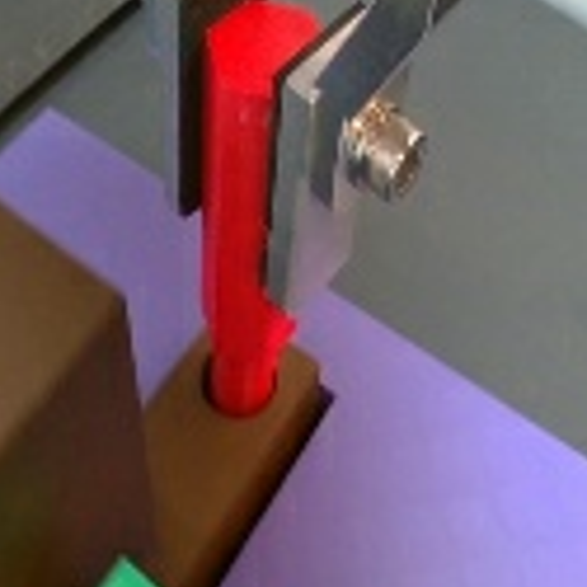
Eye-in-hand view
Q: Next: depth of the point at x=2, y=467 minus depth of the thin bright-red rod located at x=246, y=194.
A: -4.9 cm
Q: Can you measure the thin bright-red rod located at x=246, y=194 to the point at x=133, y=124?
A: 22.1 cm
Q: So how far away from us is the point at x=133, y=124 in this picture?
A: 34.0 cm
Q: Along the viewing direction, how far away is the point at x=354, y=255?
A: 29.8 cm
